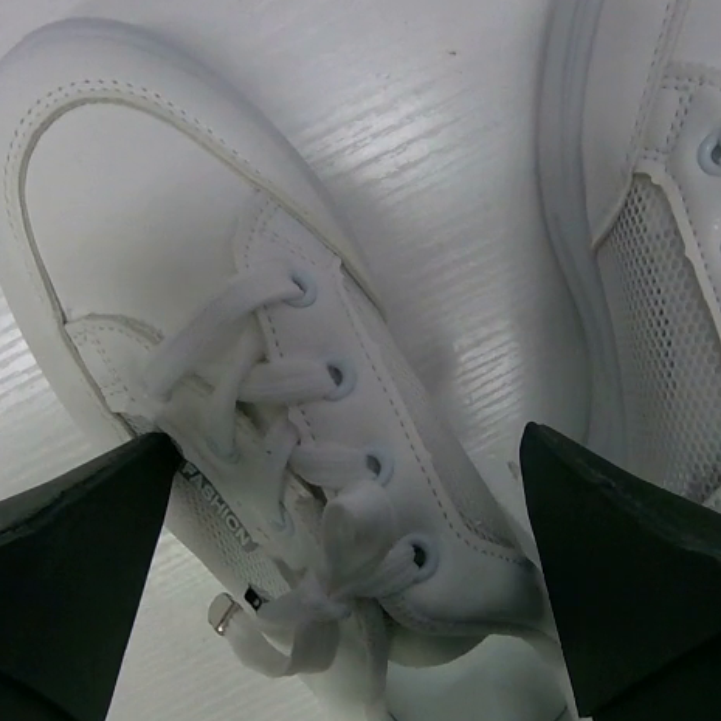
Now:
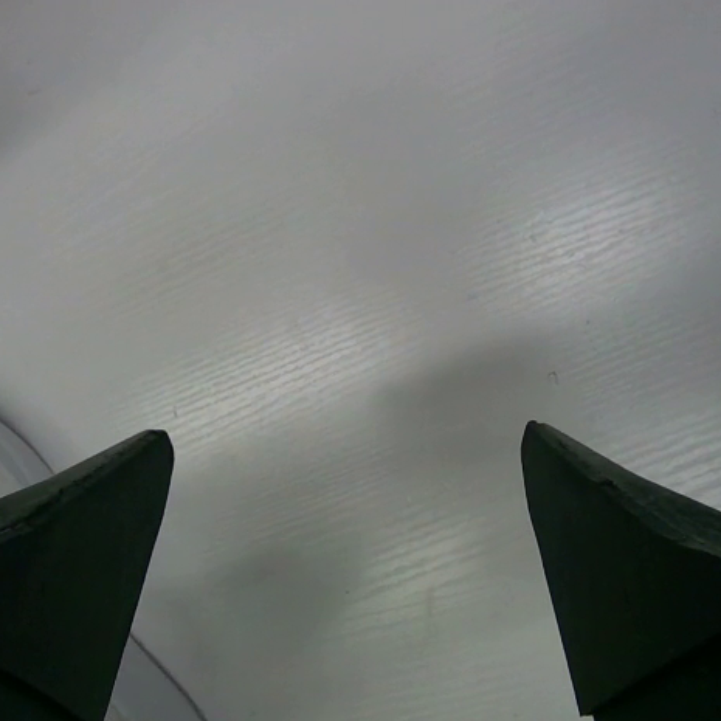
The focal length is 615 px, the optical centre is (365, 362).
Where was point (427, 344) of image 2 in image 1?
hidden
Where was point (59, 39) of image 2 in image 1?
out of view
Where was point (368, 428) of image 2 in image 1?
hidden
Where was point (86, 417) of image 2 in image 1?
out of view
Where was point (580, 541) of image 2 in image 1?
on the gripper
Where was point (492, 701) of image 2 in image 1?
out of view
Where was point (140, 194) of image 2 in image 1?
out of view
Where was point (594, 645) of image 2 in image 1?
on the gripper
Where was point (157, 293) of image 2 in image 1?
out of view
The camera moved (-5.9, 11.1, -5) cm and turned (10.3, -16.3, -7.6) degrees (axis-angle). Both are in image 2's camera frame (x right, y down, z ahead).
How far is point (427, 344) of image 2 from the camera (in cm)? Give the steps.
Match in image 1: hidden, so can't triangulate
Depth ~ 25.2 cm
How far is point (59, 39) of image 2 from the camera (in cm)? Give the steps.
Match in image 1: out of view, so can't triangulate
Depth ~ 28.1 cm
